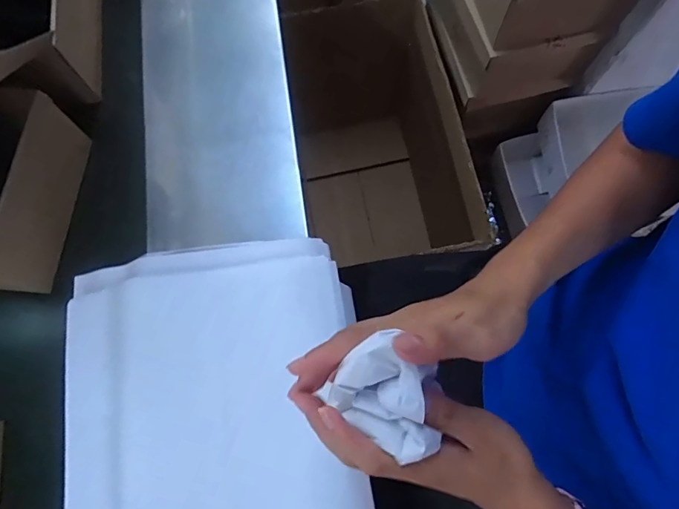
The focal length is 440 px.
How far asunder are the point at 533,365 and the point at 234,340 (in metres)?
0.351

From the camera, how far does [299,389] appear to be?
0.341 meters

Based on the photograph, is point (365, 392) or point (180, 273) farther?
point (180, 273)

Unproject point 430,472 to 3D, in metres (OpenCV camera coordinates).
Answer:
(0.066, 0.159, 0.320)

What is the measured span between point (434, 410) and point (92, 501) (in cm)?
44.4

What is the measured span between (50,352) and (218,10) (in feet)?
2.146

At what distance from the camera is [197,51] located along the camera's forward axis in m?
0.724

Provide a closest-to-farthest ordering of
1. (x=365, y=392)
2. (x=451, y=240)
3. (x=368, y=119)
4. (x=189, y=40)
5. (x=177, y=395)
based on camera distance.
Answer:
(x=365, y=392)
(x=177, y=395)
(x=189, y=40)
(x=451, y=240)
(x=368, y=119)

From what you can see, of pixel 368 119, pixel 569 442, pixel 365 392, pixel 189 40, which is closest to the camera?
pixel 365 392

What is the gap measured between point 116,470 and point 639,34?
1.119 metres

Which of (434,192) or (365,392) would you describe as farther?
(434,192)

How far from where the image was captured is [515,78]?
93.5cm

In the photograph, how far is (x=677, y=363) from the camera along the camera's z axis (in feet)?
1.139

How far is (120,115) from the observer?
2.327ft

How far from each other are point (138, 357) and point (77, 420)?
107 millimetres

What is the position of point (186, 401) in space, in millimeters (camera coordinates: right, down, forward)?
(-188, 180, 537)

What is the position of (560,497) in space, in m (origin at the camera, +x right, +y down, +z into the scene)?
(0.176, 0.194, 0.350)

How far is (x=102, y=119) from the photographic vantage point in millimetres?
707

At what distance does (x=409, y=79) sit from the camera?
128.7cm

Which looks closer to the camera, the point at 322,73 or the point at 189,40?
the point at 189,40

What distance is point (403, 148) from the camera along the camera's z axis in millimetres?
1495

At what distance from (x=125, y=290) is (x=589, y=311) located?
0.537m

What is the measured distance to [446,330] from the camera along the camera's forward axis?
0.304m
